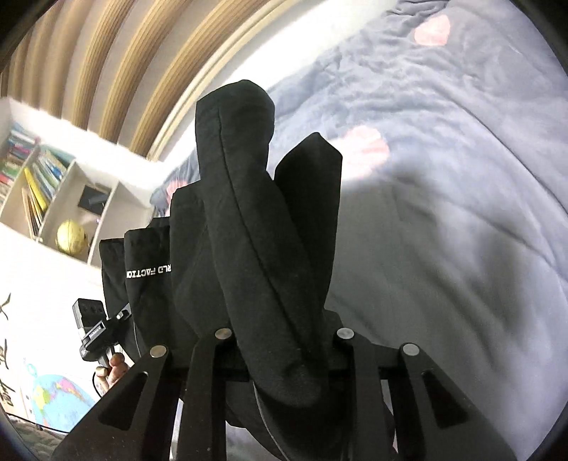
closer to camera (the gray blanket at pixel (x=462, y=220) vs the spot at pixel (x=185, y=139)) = gray blanket at pixel (x=462, y=220)
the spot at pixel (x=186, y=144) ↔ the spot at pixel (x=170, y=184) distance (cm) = 31
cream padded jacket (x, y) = No cream padded jacket visible
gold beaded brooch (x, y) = Not found
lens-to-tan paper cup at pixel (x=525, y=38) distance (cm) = Not found
